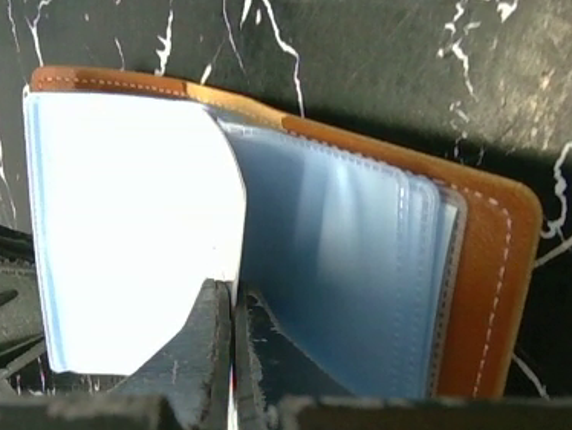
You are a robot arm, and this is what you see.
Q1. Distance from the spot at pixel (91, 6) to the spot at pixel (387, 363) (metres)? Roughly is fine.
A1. 0.14

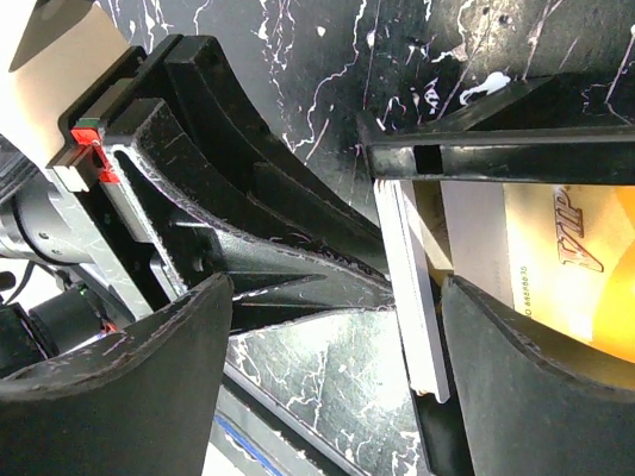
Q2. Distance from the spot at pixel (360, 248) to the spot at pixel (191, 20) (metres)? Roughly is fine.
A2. 0.17

